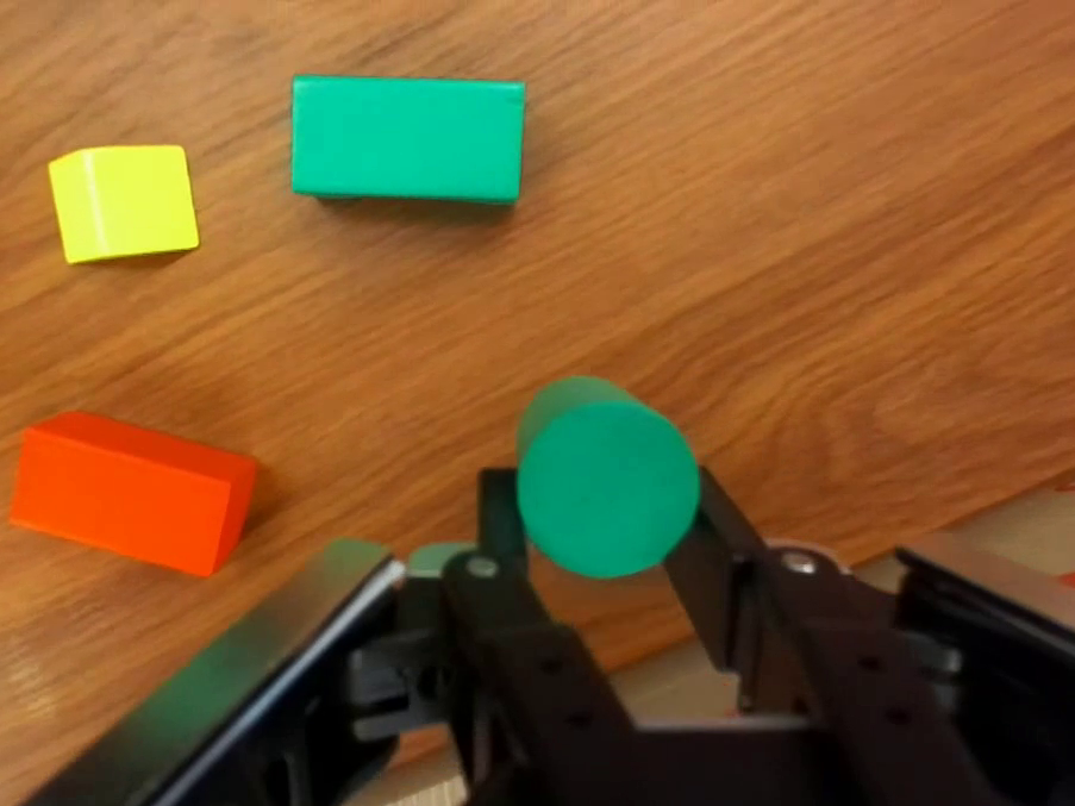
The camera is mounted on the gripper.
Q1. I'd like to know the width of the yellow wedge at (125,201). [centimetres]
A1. 3.9cm.

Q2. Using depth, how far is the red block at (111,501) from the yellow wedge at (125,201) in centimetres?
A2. 8.3cm.

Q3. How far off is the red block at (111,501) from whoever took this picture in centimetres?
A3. 24.3cm.

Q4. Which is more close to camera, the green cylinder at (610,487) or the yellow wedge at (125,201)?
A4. The green cylinder.

